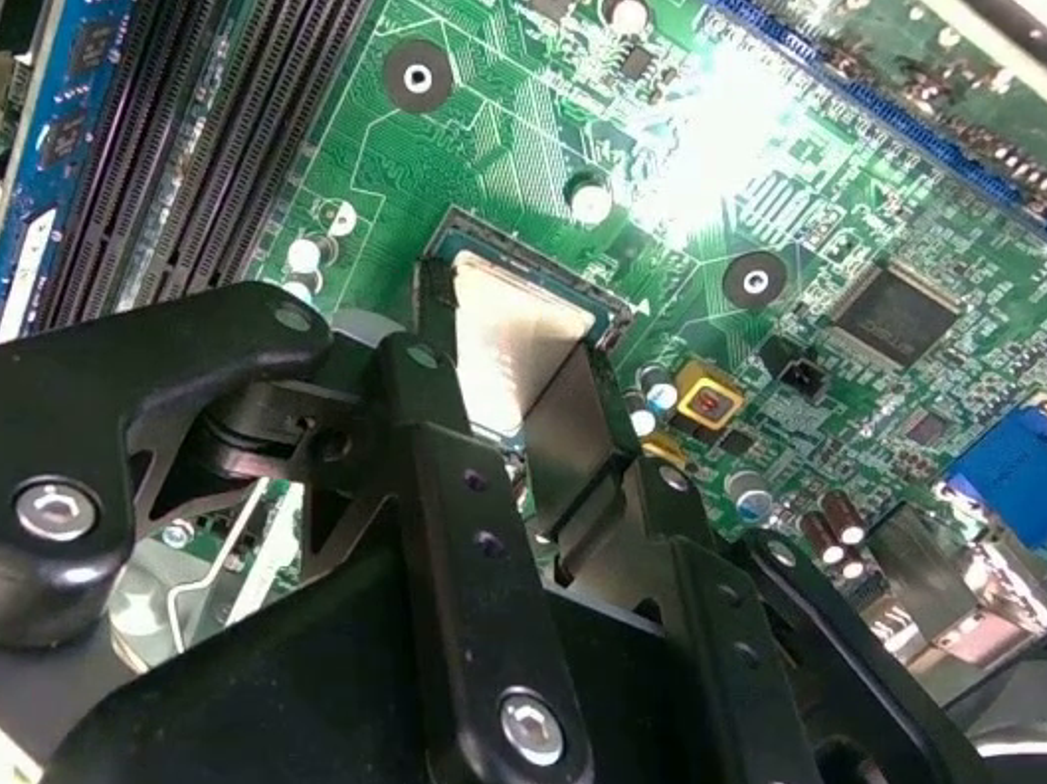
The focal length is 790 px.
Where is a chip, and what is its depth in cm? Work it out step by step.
Position in the image: (889, 315)
Endpoints: (869, 351), (921, 281)
Apparent span = sqrt((921 - 869)^2 + (351 - 281)^2) = 87 px
Real span ≈ 1.6 cm
Distance from the camera = focal length * real span / apparent span = 790 * 1.6 / 87 = 14.5 cm
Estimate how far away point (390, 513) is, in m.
0.089
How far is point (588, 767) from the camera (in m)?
0.064
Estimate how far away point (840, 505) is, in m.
0.175
